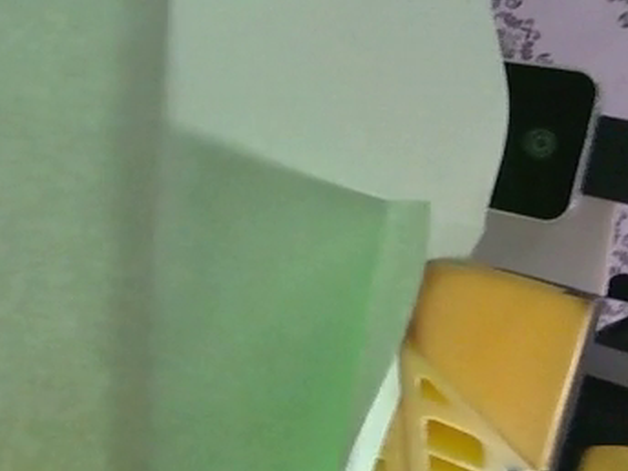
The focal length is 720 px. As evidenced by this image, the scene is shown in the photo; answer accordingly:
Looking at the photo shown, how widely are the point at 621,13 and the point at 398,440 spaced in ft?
1.68

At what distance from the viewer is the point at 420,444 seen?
0.453 feet

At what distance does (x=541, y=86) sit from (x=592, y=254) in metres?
0.05

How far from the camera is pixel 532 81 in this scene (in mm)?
198

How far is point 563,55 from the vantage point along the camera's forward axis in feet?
1.83

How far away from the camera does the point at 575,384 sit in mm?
136

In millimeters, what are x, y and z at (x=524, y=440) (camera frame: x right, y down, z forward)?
(35, 35, 124)

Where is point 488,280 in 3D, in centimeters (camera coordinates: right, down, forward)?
(3.0, 0.8, 12.6)

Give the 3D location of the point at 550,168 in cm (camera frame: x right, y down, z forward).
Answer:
(6.3, -1.8, 19.8)

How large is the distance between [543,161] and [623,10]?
0.42m

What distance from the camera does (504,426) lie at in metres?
0.12

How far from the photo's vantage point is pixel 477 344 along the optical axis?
12.4 cm

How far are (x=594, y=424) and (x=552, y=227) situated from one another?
51mm

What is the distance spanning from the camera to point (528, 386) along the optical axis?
0.12 m

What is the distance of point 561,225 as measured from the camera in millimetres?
197

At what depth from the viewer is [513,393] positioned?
0.12 metres
